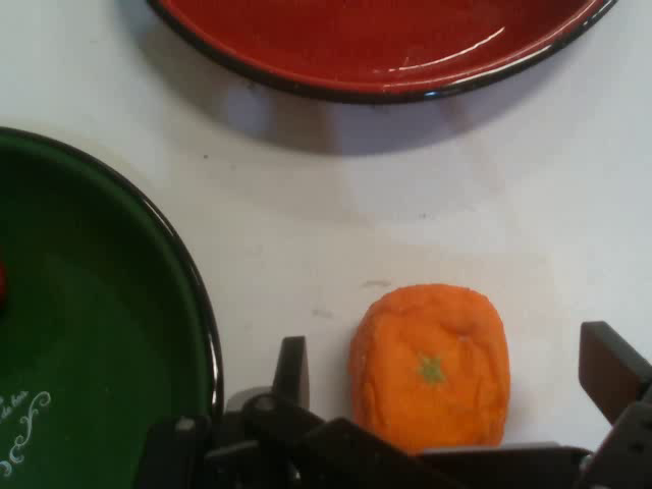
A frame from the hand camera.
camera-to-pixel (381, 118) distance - 27.6 centimetres
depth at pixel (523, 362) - 24.1 centimetres
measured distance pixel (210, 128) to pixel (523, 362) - 16.6 centimetres
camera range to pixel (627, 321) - 24.5 centimetres
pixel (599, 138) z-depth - 27.0 centimetres
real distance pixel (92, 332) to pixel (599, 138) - 22.8 centimetres
